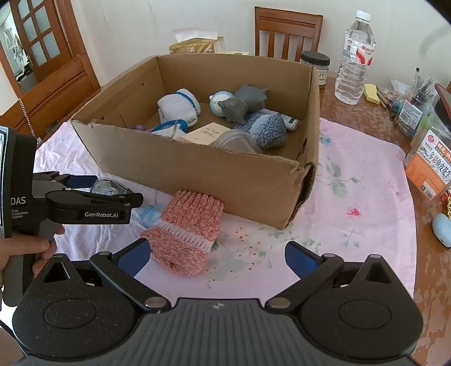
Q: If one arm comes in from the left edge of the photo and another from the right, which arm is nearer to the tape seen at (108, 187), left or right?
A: Left
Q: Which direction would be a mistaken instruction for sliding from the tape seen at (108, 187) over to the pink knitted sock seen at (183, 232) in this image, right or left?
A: Left
